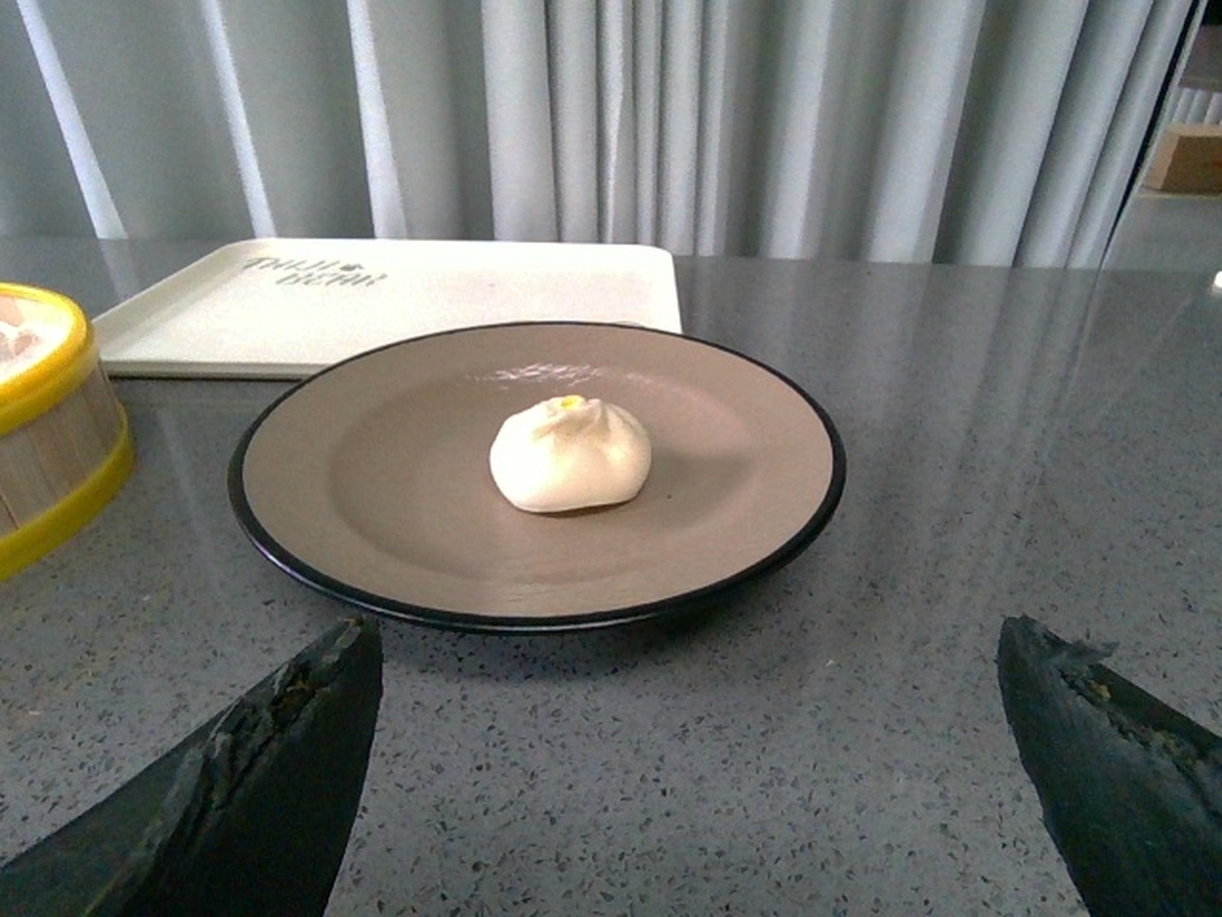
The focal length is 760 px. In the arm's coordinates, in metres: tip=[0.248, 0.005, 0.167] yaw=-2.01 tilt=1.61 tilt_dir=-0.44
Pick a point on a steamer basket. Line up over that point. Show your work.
Steamer basket: pixel (65, 440)
Spot straight below the gripper: below the image
Gap right in the image: about -0.231 m
Gap up in the image: about 0.198 m
Image right, in the arm's axes = (cos(yaw), sin(yaw)) = (cos(-2.01), sin(-2.01)) = (-0.425, -0.905)
Image up, in the arm's axes = (-sin(yaw), cos(yaw)) = (0.905, -0.425)
Move = gap right * image right + gap up * image up = -0.231 * (-0.425, -0.905) + 0.198 * (0.905, -0.425) = (0.277, 0.125) m
New position = tip + move = (0.248, 0.005) + (0.277, 0.125) = (0.525, 0.130) m
Length of the move = sqrt(0.277^2 + 0.125^2) = 0.304 m
Lined up before the move (within 0.02 m)? 0.304 >= 0.02, so no
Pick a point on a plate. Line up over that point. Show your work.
Plate: pixel (363, 488)
Spot straight below the gripper: below the image
Gap right in the image: about -0.104 m
Gap up in the image: about 0.175 m
Image right, in the arm's axes = (cos(yaw), sin(yaw)) = (cos(-2.01), sin(-2.01)) = (-0.425, -0.905)
Image up, in the arm's axes = (-sin(yaw), cos(yaw)) = (0.905, -0.425)
Move = gap right * image right + gap up * image up = -0.104 * (-0.425, -0.905) + 0.175 * (0.905, -0.425) = (0.203, 0.020) m
New position = tip + move = (0.248, 0.005) + (0.203, 0.020) = (0.451, 0.025) m
Length of the move = sqrt(0.203^2 + 0.020^2) = 0.204 m
Lined up before the move (within 0.02 m)? 0.204 >= 0.02, so no
